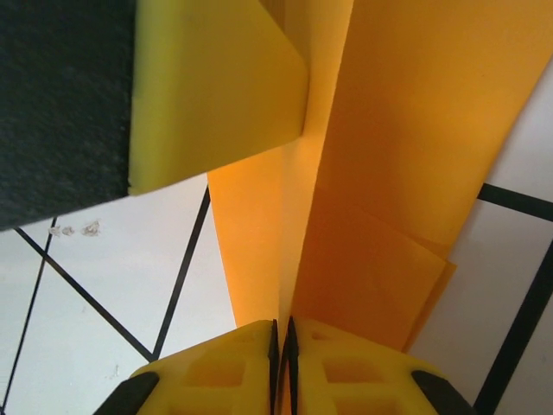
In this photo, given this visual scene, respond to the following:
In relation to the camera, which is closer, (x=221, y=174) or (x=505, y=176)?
(x=505, y=176)

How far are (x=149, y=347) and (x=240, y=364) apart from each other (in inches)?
3.37

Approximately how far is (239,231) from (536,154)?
0.084m

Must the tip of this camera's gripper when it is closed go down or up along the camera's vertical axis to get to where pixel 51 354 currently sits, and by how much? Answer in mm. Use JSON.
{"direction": "down", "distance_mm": 40}

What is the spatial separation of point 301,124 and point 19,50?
0.051 metres

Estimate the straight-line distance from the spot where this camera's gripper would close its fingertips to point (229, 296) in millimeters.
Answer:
31

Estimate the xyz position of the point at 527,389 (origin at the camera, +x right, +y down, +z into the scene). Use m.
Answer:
(0.055, 0.039, 0.074)

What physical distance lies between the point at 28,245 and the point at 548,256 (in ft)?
0.785

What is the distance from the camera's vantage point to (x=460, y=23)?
79mm

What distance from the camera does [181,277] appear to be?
0.429 ft

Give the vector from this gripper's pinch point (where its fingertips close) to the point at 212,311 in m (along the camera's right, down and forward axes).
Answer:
(-0.025, 0.001, 0.028)

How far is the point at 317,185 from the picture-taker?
0.097 meters

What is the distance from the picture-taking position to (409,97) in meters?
0.085

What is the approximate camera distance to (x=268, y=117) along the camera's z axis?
0.203 feet

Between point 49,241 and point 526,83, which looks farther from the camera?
point 49,241

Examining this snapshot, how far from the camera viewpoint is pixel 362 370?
68 millimetres

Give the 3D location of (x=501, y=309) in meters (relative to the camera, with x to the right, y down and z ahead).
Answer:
(0.052, 0.023, 0.077)

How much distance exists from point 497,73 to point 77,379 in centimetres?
20.3

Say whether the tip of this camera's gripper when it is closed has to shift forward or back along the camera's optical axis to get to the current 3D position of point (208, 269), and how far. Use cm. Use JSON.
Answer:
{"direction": "forward", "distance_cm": 3.1}

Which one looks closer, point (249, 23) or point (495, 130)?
point (249, 23)

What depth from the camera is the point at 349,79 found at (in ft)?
0.297

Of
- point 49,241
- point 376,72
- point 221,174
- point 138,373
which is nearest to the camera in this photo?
point 138,373

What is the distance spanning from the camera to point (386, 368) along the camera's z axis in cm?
6.4

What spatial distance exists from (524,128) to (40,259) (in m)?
0.224

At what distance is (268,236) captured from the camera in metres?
0.110

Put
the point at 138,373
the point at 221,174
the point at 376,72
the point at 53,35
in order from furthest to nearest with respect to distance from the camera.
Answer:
1. the point at 221,174
2. the point at 376,72
3. the point at 138,373
4. the point at 53,35

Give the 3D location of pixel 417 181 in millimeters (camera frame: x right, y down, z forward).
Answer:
(35, -8, 85)
